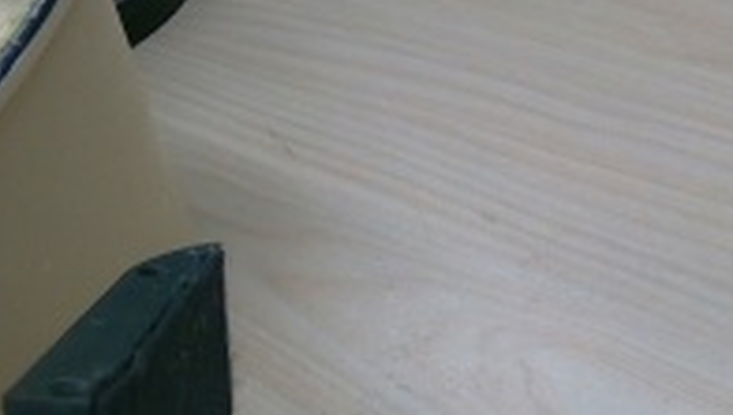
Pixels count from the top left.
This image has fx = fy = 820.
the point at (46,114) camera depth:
15 cm
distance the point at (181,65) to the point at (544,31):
16 cm
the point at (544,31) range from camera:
34 cm
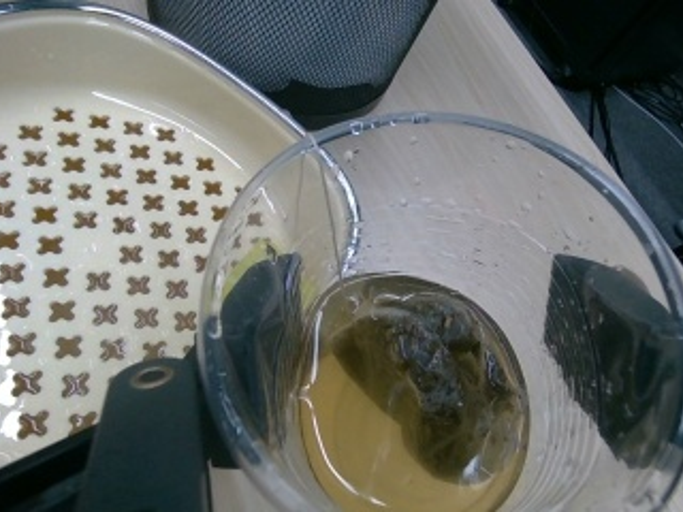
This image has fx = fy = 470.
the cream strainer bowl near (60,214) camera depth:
16 cm
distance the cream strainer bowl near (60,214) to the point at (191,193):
4 cm
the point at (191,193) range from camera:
17 cm
